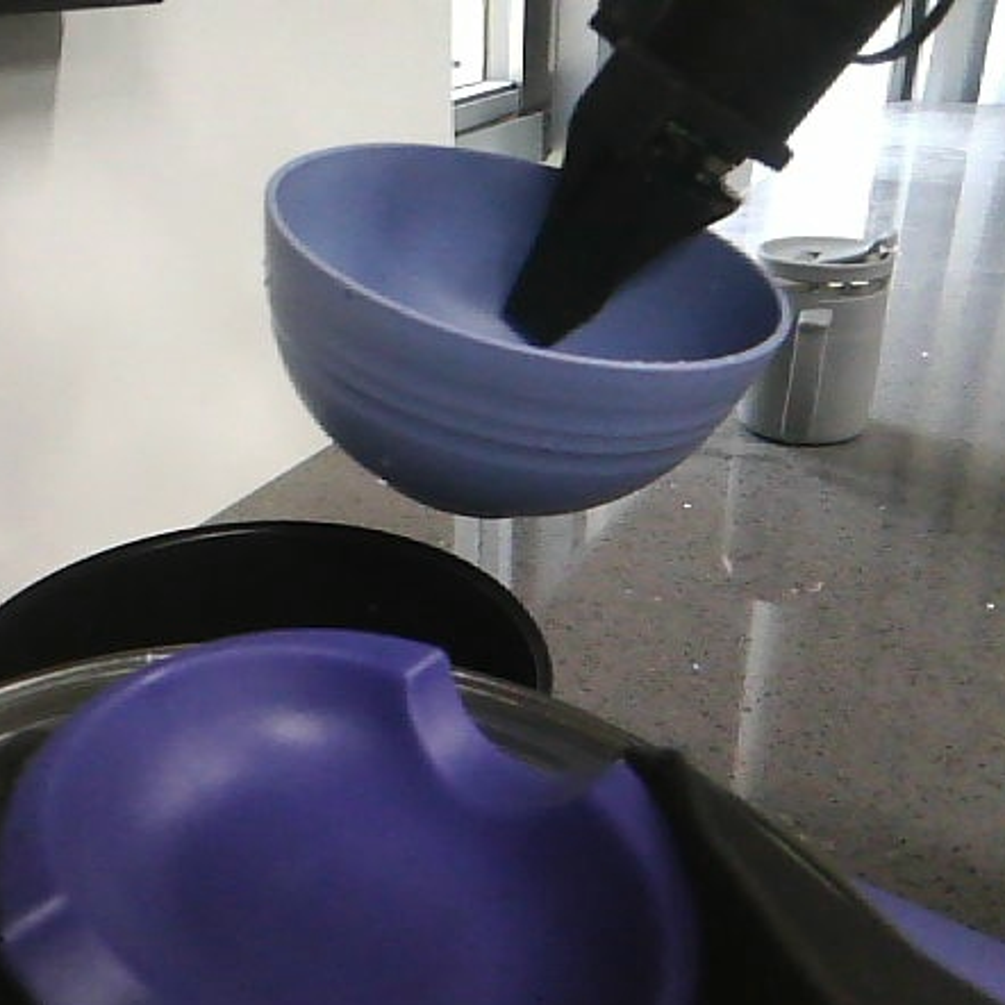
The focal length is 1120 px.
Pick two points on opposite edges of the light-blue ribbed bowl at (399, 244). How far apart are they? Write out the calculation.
Actual size ≈ 12.6 cm
Edge pixels: (266, 245), (713, 428)
Size in pixels = sqrt((713 - 266)^2 + (428 - 245)^2) = 483 px
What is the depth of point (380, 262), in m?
0.38
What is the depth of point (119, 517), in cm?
63.4
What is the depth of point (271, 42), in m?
0.66
